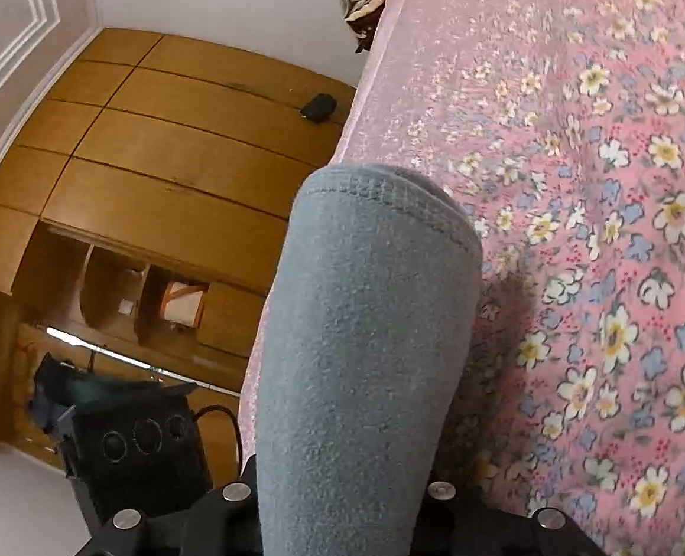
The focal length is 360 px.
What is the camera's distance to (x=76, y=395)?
147.9cm

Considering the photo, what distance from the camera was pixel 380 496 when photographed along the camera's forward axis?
0.194 feet

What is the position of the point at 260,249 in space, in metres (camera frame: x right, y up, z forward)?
(-0.384, 0.140, 1.687)

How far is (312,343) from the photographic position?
66 millimetres

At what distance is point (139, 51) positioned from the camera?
5.734ft

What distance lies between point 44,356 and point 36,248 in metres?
0.633

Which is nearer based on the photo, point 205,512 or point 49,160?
point 205,512

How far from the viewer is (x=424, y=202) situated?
72 millimetres

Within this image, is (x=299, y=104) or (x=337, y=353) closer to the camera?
(x=337, y=353)

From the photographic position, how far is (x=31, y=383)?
59.58 inches

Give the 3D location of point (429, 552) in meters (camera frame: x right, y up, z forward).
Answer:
(0.020, -0.059, 0.062)

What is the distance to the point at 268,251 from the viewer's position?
5.553ft

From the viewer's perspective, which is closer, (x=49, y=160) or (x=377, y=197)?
(x=377, y=197)

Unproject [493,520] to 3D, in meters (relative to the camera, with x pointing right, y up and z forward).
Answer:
(0.035, -0.054, 0.064)

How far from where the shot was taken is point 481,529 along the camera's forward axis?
62 millimetres

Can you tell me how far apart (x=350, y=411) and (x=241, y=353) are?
1.756 m

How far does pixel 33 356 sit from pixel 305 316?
7.855 ft

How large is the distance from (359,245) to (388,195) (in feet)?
0.039

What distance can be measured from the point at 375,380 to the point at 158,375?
2.043 meters

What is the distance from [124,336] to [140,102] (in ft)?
4.407

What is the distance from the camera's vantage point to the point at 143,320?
5.924 ft
